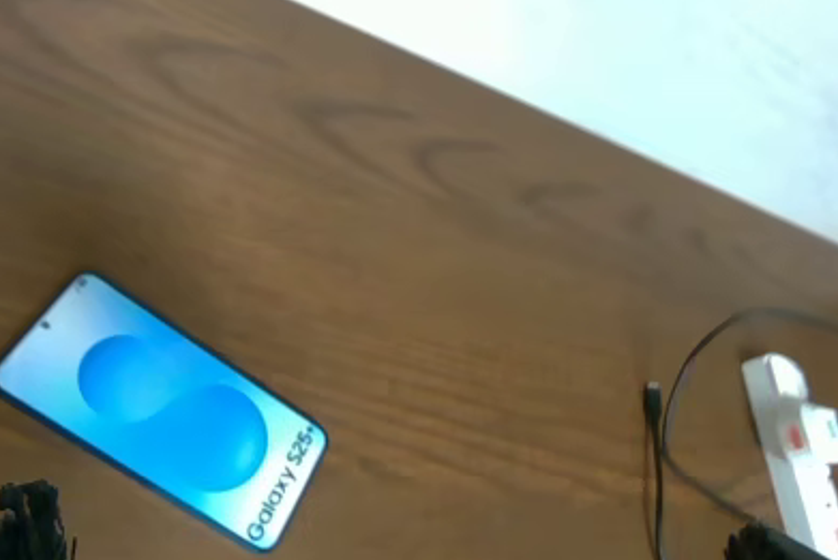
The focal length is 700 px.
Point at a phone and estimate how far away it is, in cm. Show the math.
Location: (103, 370)
Edge pixels: (32, 324), (301, 494)
Apparent size = √((301 − 32)² + (494 − 324)²) = 318 px
Actual size ≈ 15.5 cm
Distance from the camera = focal length × actual size / apparent size = 700 × 15.5 / 318 = 34.1 cm
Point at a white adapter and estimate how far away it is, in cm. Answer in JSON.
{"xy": [809, 445], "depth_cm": 57.1}
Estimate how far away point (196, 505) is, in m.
0.335
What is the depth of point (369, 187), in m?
0.481
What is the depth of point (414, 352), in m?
0.447
